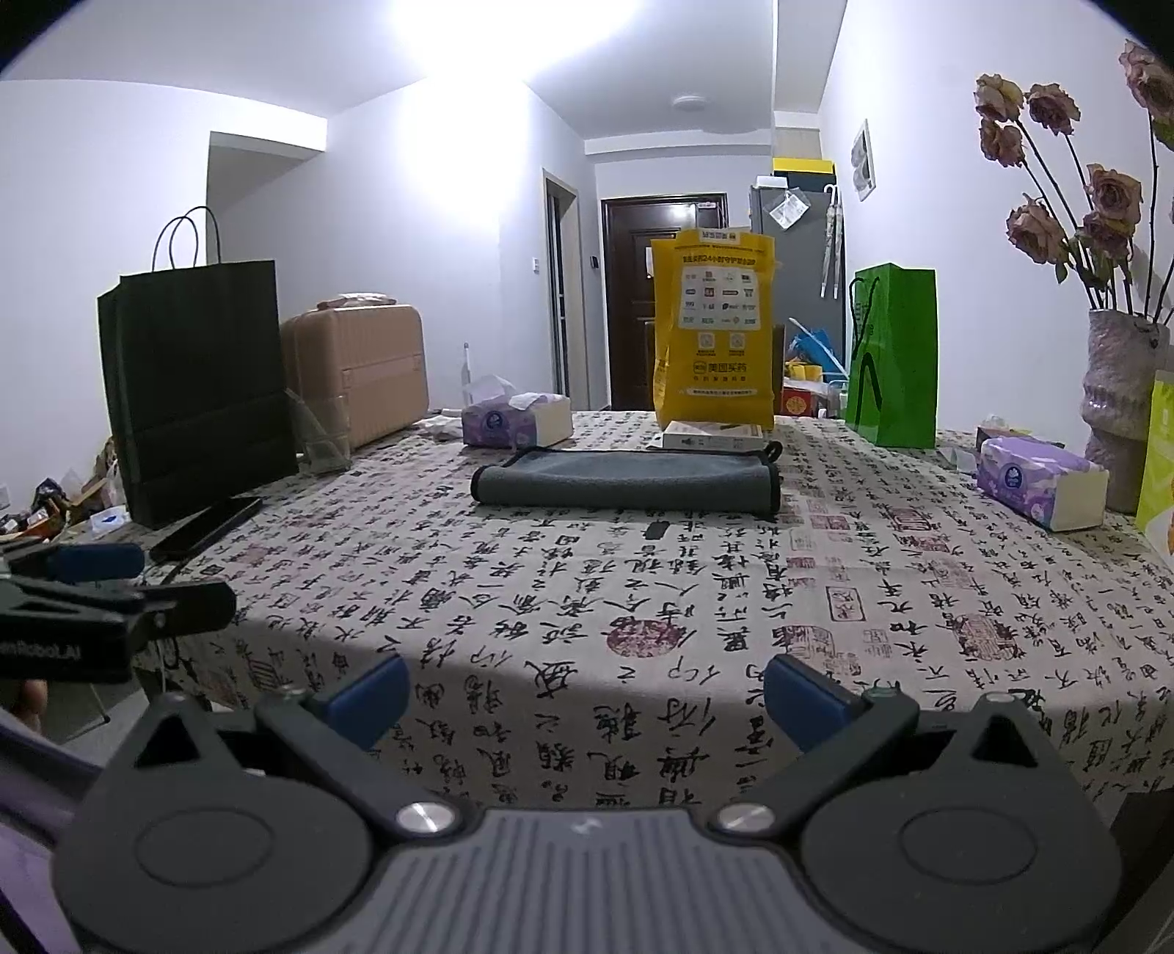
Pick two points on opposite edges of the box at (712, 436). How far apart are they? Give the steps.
True size ~ 13.5 cm
Opposite edges: (663, 435), (766, 438)
Size in pixels = sqrt((766 - 663)**2 + (438 - 435)**2) = 103 px
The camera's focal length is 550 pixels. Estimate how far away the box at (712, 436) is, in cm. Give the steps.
Depth = focal length * true size / size in pixels = 550 * 13.5 / 103 = 72.1 cm
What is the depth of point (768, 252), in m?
0.710
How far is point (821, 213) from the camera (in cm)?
266.1
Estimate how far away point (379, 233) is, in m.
2.981
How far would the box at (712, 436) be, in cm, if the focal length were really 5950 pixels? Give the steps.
Depth = focal length * true size / size in pixels = 5950 * 13.5 / 103 = 779.9 cm
